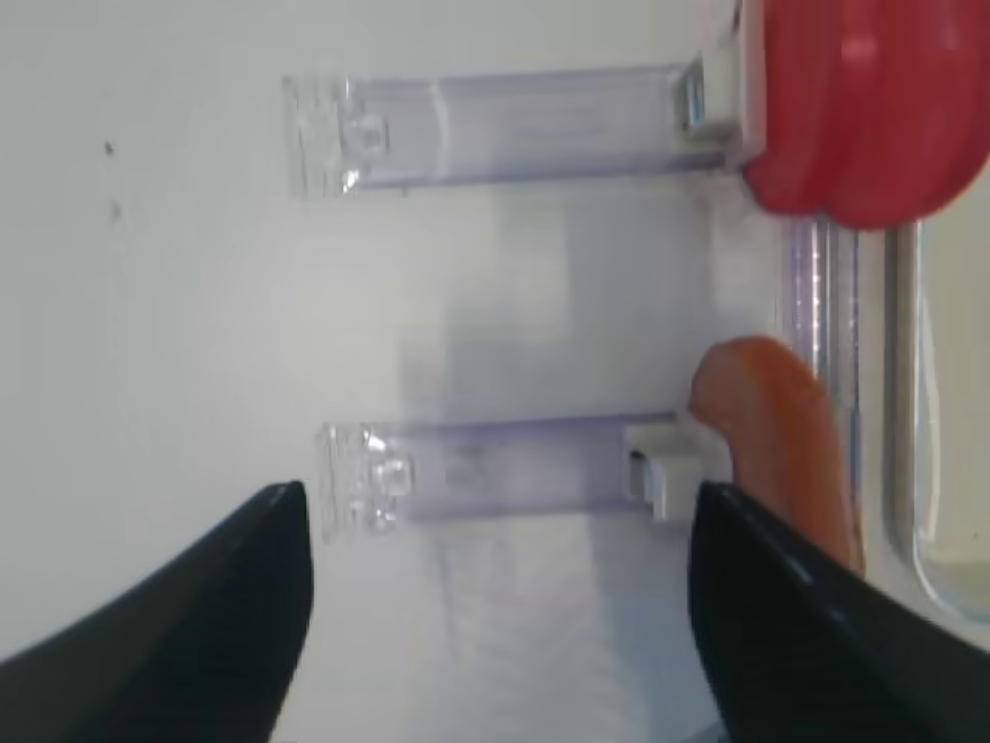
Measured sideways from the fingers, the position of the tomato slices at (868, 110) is 8.9 cm right.
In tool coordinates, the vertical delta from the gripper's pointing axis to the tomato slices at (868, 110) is 5.4 cm up.
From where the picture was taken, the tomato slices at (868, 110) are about 18.4 cm away.
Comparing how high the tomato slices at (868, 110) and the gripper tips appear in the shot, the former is higher.
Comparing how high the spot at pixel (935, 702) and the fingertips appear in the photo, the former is lower.
